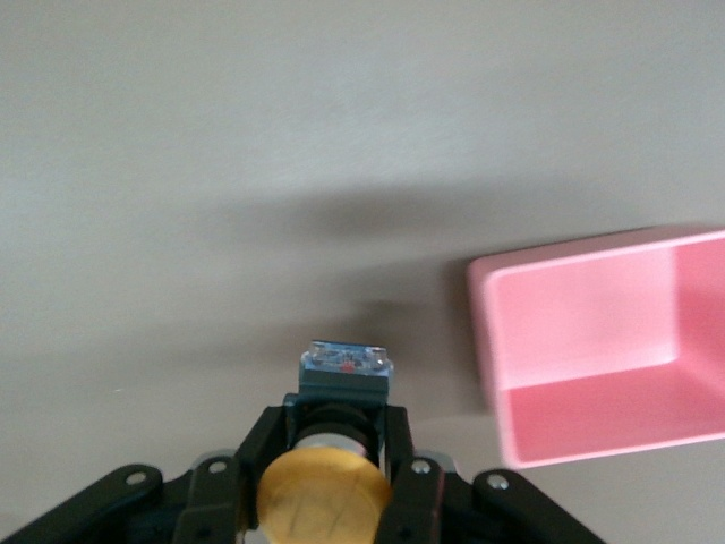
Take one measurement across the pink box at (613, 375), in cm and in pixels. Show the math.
Actual span ≈ 12.0 cm
Edge pixels: (593, 238), (625, 451)
Apparent span = √((625 - 593)² + (451 - 238)²) = 215 px
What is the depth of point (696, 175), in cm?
27.0
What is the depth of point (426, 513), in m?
0.092
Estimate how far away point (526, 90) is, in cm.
26.0
